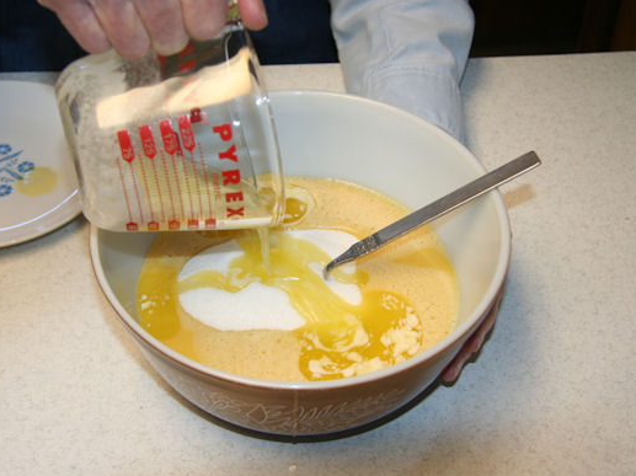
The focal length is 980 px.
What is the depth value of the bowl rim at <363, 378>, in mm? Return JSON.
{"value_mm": 513}

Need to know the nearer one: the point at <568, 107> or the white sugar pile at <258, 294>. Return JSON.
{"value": "white sugar pile at <258, 294>"}

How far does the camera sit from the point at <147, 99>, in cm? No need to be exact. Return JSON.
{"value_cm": 57}

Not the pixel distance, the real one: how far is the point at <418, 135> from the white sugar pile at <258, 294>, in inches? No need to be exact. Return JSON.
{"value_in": 6}

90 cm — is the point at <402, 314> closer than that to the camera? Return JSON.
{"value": true}

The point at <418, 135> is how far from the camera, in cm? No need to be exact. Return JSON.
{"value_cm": 67}

